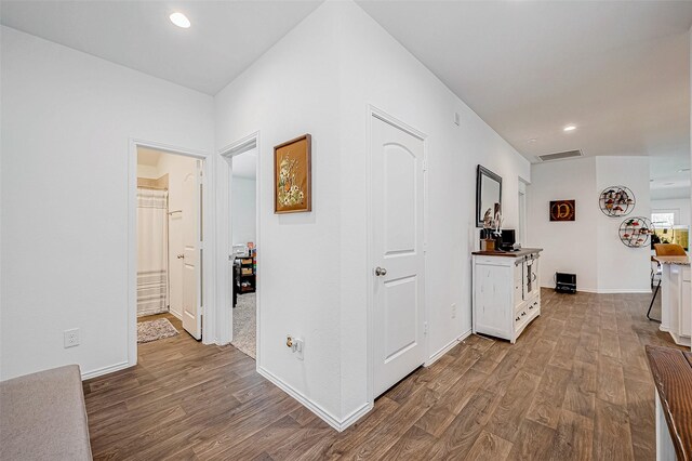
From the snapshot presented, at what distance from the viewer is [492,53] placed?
235cm

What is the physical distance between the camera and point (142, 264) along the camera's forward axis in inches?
168

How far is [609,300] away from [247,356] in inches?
227

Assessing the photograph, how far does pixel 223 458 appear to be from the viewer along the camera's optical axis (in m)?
1.49

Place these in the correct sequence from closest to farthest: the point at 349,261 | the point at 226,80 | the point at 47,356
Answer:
the point at 349,261
the point at 47,356
the point at 226,80

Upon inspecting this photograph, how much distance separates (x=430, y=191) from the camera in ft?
8.44

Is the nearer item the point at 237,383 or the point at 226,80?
the point at 237,383

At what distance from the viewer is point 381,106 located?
6.61 ft

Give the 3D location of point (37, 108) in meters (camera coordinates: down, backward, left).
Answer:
(-0.89, -2.09, 2.26)

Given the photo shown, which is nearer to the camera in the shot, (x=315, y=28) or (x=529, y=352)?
(x=315, y=28)

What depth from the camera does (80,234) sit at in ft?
7.41

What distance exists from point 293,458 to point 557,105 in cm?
417

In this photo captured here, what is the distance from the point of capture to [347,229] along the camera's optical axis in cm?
175

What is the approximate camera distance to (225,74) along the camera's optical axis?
2.60 meters

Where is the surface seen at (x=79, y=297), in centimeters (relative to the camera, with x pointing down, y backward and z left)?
(52, -225, 210)

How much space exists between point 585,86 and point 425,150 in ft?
6.17

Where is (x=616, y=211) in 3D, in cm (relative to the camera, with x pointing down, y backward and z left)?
(-36, -547, -518)

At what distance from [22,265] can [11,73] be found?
1.35 meters

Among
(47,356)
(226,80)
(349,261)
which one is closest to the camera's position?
(349,261)

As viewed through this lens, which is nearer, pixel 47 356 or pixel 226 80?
pixel 47 356

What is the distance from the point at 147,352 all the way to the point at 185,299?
67 cm

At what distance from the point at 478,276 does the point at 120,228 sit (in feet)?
11.7

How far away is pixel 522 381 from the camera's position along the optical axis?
7.32 feet
